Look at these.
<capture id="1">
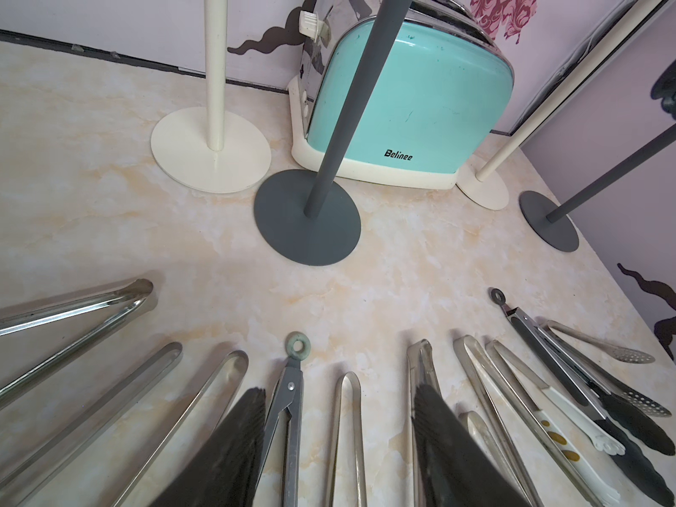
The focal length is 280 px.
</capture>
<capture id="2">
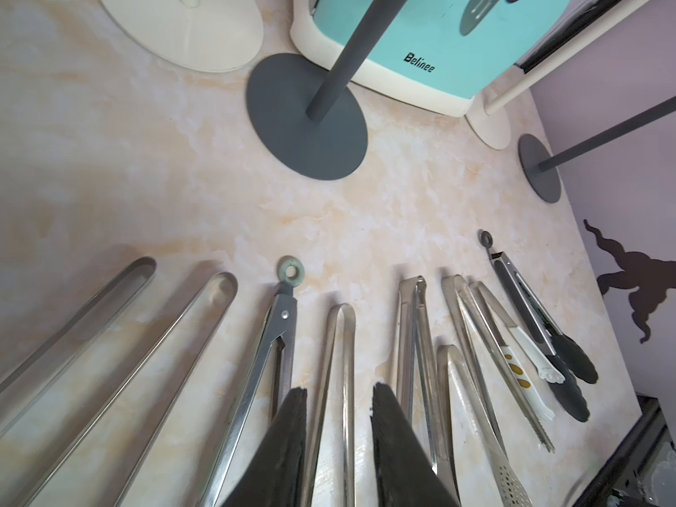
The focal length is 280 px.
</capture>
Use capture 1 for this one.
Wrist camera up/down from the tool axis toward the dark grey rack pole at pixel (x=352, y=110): up
